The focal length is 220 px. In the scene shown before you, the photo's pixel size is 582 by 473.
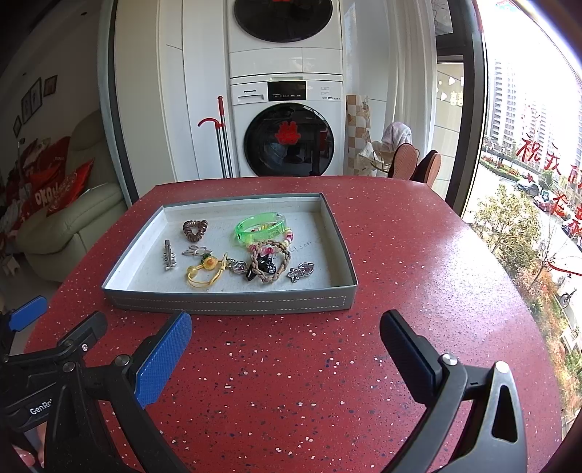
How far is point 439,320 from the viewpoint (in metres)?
0.195

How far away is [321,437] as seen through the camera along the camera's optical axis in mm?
122

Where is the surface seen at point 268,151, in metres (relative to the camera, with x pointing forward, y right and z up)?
(1.162, -0.091, 0.538)

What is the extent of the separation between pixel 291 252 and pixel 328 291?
105mm

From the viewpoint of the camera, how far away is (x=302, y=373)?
170 mm

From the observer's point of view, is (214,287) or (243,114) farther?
(243,114)

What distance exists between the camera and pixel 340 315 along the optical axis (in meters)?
0.216

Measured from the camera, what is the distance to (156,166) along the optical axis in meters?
0.910

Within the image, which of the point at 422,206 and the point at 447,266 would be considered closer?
the point at 447,266

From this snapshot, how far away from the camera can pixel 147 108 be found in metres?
0.727

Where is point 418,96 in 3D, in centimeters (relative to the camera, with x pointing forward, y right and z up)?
(73.5, 63.9, 72.4)

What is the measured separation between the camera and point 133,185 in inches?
37.91

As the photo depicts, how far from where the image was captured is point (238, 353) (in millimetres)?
186

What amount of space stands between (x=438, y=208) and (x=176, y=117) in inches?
45.48

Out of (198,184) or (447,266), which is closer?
(447,266)

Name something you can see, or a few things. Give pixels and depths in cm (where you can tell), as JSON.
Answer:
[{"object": "window", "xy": [527, 164]}, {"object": "silver clip", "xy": [169, 255], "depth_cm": 28.7}, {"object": "silver brooch", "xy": [301, 271], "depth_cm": 25.6}, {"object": "yellow flower bracelet", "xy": [206, 272]}, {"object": "green bangle", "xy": [260, 227]}, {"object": "braided bracelet", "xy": [269, 260]}]

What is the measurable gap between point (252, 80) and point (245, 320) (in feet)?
3.844

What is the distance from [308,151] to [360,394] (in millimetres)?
1203
